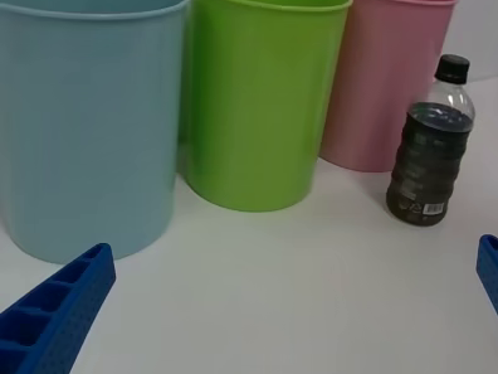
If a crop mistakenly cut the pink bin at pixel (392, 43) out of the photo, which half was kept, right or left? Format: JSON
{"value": "left"}

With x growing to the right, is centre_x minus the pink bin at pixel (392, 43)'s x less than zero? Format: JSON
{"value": "yes"}

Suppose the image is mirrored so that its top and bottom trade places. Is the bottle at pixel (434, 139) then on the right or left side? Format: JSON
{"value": "right"}

